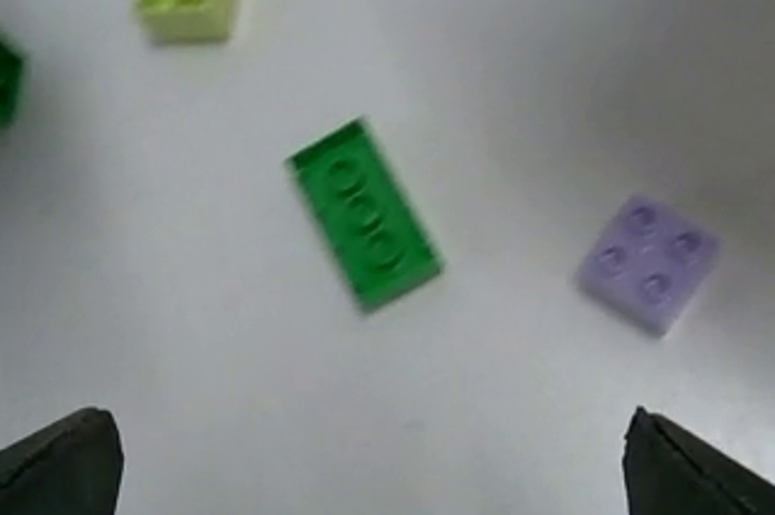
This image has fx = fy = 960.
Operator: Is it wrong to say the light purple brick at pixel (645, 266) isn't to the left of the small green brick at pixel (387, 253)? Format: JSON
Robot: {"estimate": "no"}
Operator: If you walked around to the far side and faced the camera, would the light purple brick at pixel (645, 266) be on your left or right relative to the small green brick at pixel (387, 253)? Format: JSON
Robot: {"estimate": "left"}
